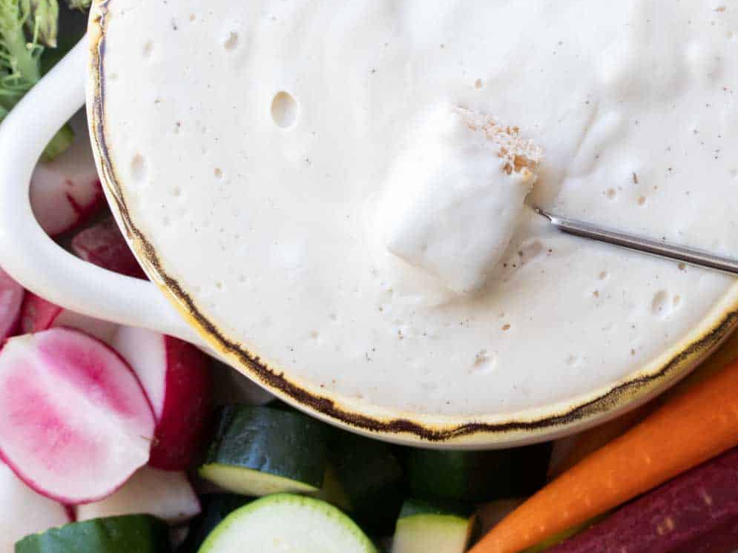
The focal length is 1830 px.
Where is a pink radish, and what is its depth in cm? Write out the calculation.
Pixel: (171, 394)
Edge pixels: (145, 328), (193, 465)
Size in the image = √((193 - 145)² + (465 - 328)²) = 145 px
Physical size ≈ 3.4 cm
Distance from the camera = focal length × physical size / size in the image = 1830 × 3.4 / 145 = 42.9 cm
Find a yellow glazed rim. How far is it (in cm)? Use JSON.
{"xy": [594, 398], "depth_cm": 36.7}
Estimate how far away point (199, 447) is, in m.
0.437
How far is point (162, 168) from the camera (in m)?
0.367
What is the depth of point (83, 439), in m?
0.420
